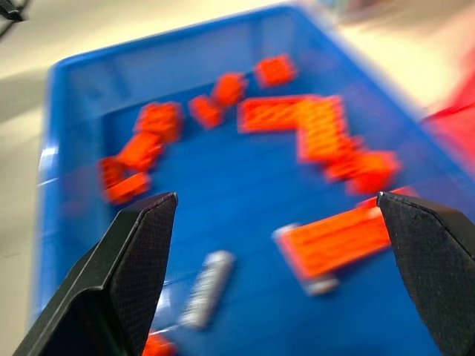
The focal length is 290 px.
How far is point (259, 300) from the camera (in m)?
0.18
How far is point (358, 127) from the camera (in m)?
0.23
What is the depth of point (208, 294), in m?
0.18
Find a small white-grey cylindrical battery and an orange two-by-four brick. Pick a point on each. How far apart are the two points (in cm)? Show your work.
Small white-grey cylindrical battery: at (213, 276), depth ≈ 18.2 cm
Orange two-by-four brick: at (320, 246), depth ≈ 18.1 cm
Difference across the image ≈ 6.9 cm
Depth difference = 18.2 − 18.1 = 0.1 cm
Straight-line distance = √(difference across the image² + depth difference²) = √(6.9² + 0.1²) = 6.9 cm
